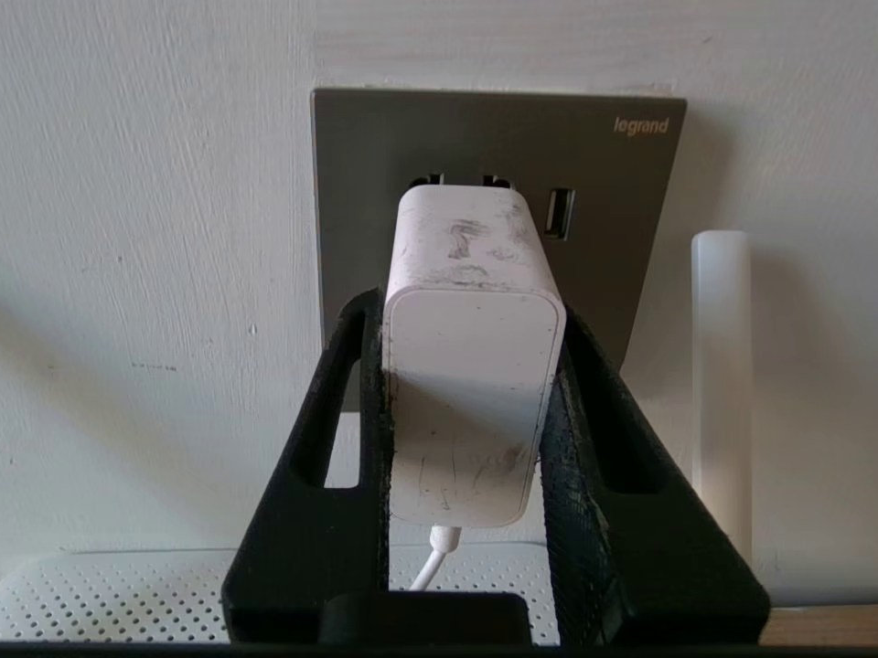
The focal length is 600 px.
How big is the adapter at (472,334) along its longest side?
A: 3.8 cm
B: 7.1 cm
B: 7.1 cm

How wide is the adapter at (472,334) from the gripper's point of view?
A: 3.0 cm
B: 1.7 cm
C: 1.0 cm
A: 3.0 cm

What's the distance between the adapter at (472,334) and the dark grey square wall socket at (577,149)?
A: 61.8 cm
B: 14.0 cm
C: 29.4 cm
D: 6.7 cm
D: 6.7 cm

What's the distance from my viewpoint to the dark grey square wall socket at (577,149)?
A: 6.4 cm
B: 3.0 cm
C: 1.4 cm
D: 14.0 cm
D: 14.0 cm

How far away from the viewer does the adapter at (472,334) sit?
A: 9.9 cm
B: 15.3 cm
A: 9.9 cm

